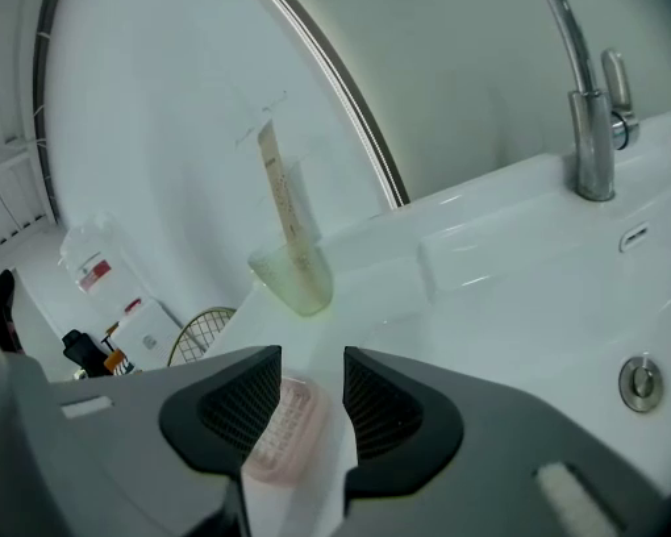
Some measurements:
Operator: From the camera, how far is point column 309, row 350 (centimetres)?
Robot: 20.8 cm.
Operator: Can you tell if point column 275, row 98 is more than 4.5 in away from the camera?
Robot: Yes.
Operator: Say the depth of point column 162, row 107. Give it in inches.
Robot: 8.8 in.
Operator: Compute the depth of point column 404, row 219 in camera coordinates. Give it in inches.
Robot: 9.4 in.
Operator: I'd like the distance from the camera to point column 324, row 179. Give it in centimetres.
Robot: 25.7 cm.
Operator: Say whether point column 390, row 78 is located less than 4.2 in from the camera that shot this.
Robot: No.
